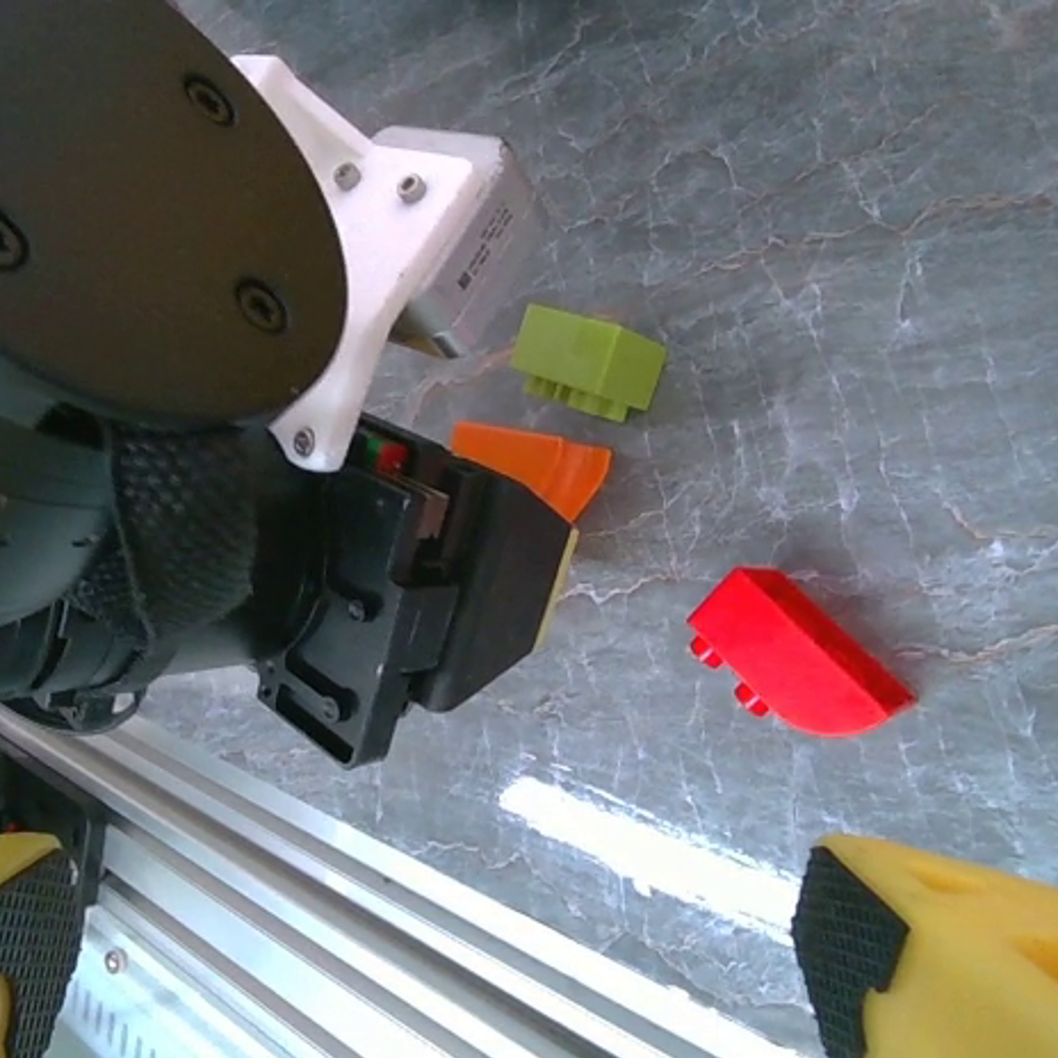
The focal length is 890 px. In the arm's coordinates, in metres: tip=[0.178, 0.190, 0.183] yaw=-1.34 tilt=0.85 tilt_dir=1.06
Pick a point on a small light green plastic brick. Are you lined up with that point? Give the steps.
Small light green plastic brick: pixel (596, 365)
Where the gripper would land if lowered straight down: (834, 730)
Gap right in the image ≈ -0.056 m
Gap up in the image ≈ 0.093 m
Image right, in the arm's axes = (cos(yaw), sin(yaw)) = (cos(-1.34), sin(-1.34)) = (0.229, -0.973)
Image up, in the arm's axes = (-sin(yaw), cos(yaw)) = (0.973, 0.229)
Move = gap right × image right + gap up × image up = -0.056 × (0.229, -0.973) + 0.093 × (0.973, 0.229) = (0.078, 0.076) m
New position = tip + move = (0.178, 0.190) + (0.078, 0.076) = (0.256, 0.266) m
Distance to move = √(0.078² + 0.076²) = 0.109 m
Lined up (within 0.02 m)? 0.109 ≥ 0.02, so no
